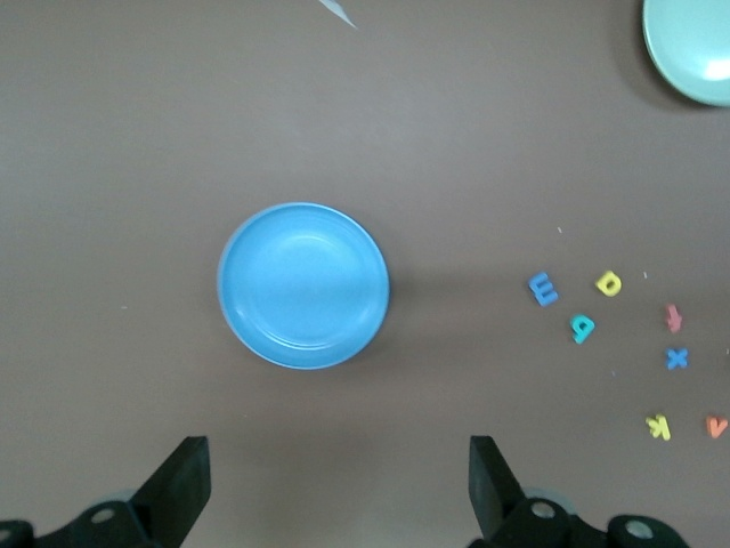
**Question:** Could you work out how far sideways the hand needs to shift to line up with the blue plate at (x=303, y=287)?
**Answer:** About 6.8 centimeters to the left, I think.

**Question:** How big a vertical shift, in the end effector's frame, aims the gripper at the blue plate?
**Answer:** Approximately 2.0 centimeters up.

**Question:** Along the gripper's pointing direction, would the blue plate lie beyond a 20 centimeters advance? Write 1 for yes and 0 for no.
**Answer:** 1

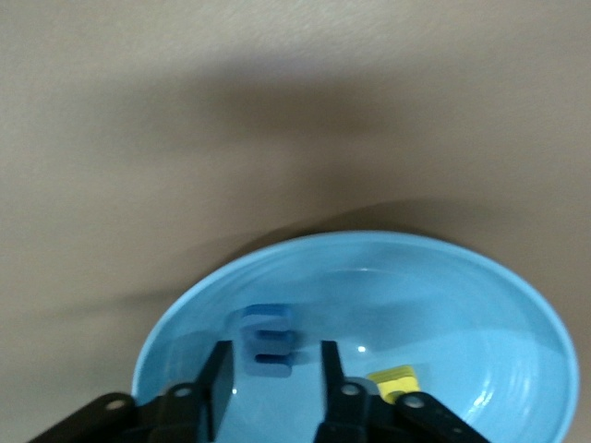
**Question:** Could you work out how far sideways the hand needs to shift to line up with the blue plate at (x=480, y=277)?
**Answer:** About 8.4 centimeters to the right, I think.

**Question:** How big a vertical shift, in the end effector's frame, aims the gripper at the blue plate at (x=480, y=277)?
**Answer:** Approximately 4.3 centimeters up.

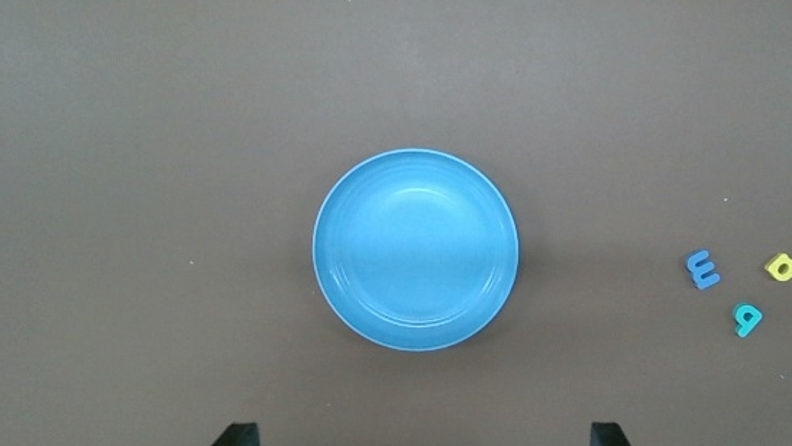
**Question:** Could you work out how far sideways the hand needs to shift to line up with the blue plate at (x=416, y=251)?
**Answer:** About 3.6 centimeters to the left, I think.

